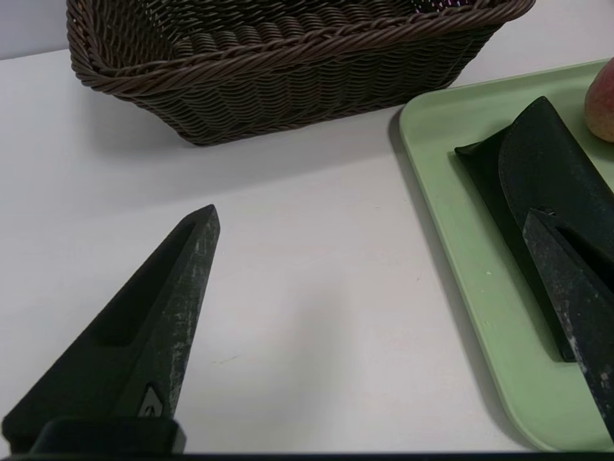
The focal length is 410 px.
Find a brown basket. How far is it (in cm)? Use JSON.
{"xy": [246, 68], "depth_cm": 23.8}
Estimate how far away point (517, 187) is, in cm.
26.3
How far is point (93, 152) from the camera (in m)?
0.340
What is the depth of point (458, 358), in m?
0.245
